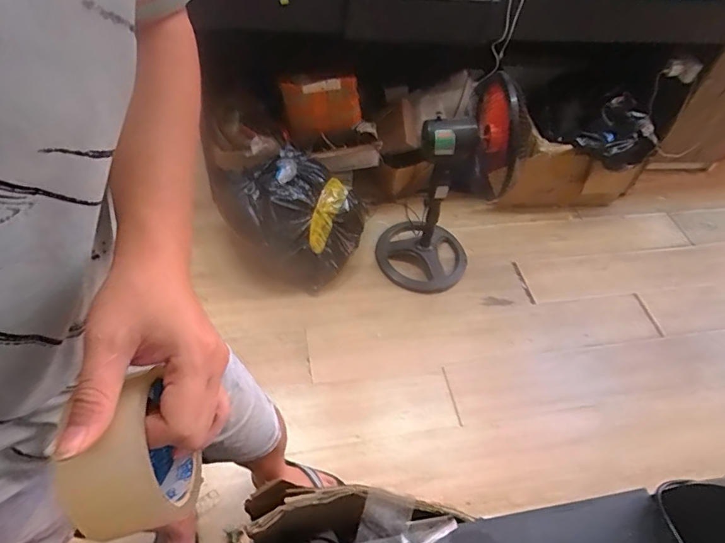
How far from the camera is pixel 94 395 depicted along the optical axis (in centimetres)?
26.7

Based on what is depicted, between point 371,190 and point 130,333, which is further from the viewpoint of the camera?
point 371,190

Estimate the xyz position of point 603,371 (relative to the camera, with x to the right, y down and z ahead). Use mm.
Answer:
(750, 314, 1490)

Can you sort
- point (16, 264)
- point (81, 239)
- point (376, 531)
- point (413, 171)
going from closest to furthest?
point (16, 264)
point (81, 239)
point (376, 531)
point (413, 171)

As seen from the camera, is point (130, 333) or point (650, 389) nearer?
point (130, 333)

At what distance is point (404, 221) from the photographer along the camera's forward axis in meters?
1.802

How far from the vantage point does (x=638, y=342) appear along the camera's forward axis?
1549 millimetres

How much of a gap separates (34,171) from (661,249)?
2.021 meters

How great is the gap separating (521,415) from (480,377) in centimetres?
15.5

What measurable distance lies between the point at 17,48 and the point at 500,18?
5.154 feet

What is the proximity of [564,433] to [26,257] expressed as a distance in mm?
1419

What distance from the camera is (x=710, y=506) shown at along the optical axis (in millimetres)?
426

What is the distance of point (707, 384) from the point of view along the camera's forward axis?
4.899 ft

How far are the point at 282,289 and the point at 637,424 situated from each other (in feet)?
3.789

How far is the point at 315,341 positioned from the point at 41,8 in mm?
1316

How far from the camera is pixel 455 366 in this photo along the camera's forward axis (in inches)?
57.58

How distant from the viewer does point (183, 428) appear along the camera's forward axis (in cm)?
28.1

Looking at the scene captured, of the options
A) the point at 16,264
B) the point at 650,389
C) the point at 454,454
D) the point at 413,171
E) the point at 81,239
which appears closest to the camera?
the point at 16,264

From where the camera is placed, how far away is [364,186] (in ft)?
6.479

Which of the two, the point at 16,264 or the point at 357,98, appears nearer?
the point at 16,264

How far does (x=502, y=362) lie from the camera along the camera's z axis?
1.506 m

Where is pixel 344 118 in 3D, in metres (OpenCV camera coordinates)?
(-0.062, -0.532, 1.655)

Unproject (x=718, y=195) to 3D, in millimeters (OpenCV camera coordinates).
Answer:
(1589, -339, 2132)
